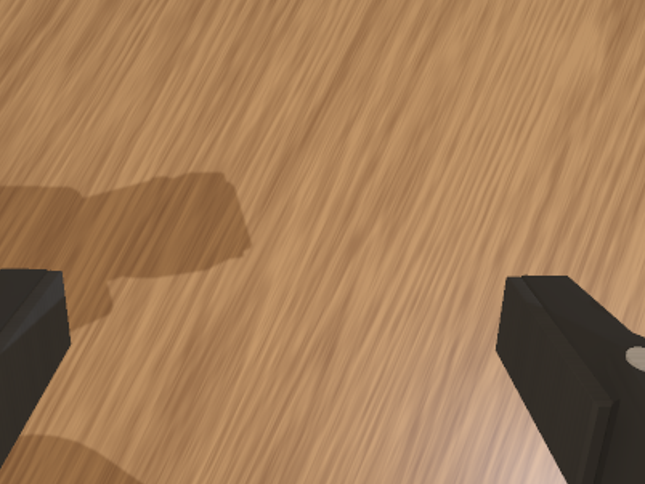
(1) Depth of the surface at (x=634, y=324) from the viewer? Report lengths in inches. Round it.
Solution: 8 inches
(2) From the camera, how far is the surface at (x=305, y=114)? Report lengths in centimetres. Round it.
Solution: 22 centimetres
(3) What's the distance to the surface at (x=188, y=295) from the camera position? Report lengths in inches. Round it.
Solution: 8 inches
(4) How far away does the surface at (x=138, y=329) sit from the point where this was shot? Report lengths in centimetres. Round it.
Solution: 20 centimetres
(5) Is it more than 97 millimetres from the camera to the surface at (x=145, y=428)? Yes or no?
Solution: yes
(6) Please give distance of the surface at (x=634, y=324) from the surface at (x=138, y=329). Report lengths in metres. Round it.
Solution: 0.16 metres
